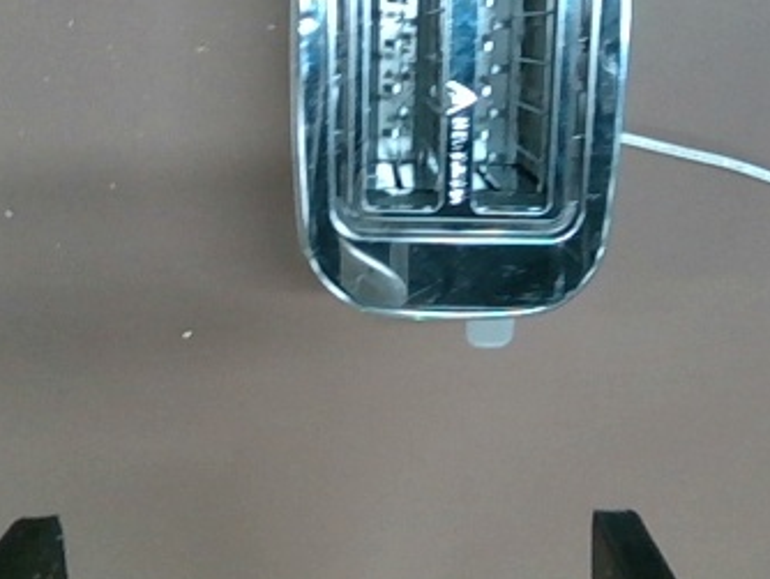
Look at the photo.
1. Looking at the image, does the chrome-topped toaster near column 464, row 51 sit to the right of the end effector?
yes
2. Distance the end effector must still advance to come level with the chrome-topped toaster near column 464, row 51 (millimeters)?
258
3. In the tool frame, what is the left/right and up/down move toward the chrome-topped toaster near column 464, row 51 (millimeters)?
right by 48, up by 100
